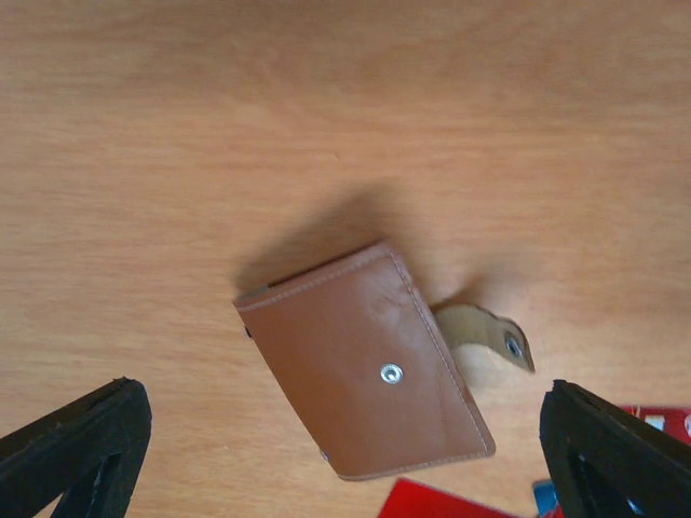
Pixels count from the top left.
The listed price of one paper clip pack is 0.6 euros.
Work out how far the point at (561, 227) is from the camera's viewpoint. Measure in millimeters. No need to be exact.
173
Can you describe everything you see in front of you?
A brown stitched wallet-like case lies on a light wood-grain surface, with its snap strap hanging open to one side. Some red and blue items are partly visible near the bottom right. Two dark gripper fingers reach in from the lower left and right edges.
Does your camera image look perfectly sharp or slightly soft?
Slightly soft
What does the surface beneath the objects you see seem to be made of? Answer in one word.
Wood
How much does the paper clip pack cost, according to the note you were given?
0.6 euros
Camera-to-card holder @ (362, 362) range? Measure in millimeters. No need to be exact.
174
Report the point-to-point distance between the point at (243, 326) and the card holder @ (362, 362). Measure in millimeters. No need to be exact.
60
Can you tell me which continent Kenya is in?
Kenya is in Africa.
